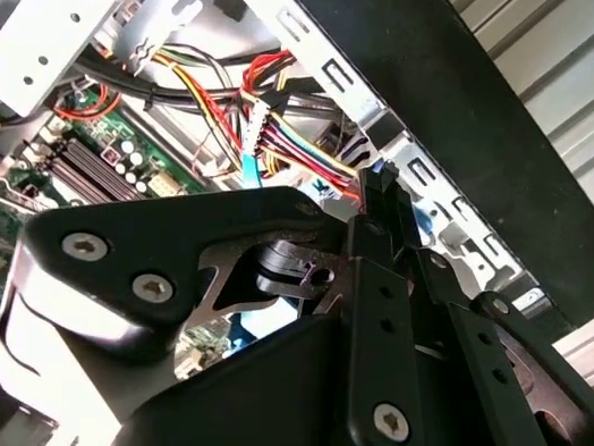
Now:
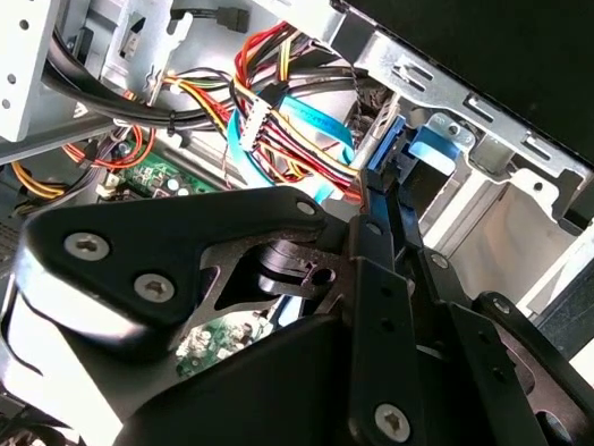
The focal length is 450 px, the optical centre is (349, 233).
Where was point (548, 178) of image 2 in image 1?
[490, 265]
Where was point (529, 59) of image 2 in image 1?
[508, 189]
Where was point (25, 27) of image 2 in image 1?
[76, 20]
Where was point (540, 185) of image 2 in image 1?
[482, 266]
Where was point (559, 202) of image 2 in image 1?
[492, 281]
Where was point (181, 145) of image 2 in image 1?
[144, 109]
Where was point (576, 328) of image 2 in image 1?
hidden
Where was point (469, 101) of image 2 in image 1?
[455, 200]
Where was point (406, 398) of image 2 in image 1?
on the gripper
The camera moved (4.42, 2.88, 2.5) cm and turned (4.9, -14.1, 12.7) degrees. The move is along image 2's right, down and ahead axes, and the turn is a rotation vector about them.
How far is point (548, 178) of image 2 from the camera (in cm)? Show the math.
Same point in image 1: (490, 265)
Lens distortion: small
Corrected for the turn = (490, 265) rotated by (-4.9, 14.1, -12.7) degrees = (634, 261)
Parallax in x = 634 - 548 = 86 px
Pixels from centre = 634 - 349 = 285 px
Depth = (focal length * move right - pixels from centre * move ahead) / parallax = (450 * 4.42 - 285 * 2.5) / 86 = (1989 - 712.5) / 86 = 1276.5 / 86 = 14.8 cm
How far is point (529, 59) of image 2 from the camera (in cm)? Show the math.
Same point in image 1: (508, 189)
Lens distortion: small
Corrected for the turn = (508, 189) rotated by (-4.9, 14.1, -12.7) degrees = (633, 173)
Parallax in y = 173 - 59 = 114 px
Pixels from centre = 173 - 233 = -60 px
Depth = (focal length * move down - pixels from centre * move ahead) / parallax = (450 * 2.88 - (-60) * 2.5) / 114 = (1296 - (-150)) / 114 = 1446 / 114 = 12.7 cm
